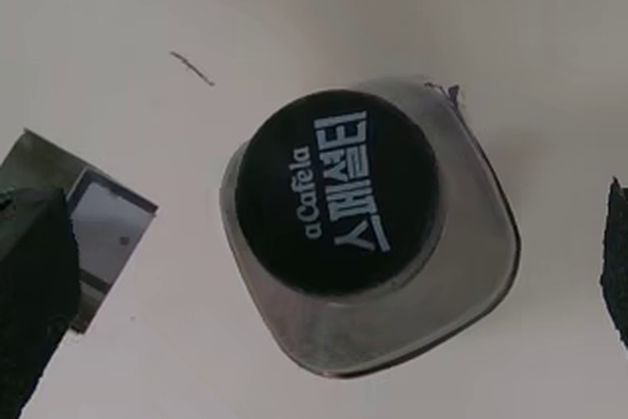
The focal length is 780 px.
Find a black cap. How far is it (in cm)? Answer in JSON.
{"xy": [340, 174], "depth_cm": 14.2}
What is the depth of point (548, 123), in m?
0.307
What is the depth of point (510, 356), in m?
0.290
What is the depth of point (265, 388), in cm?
29.5
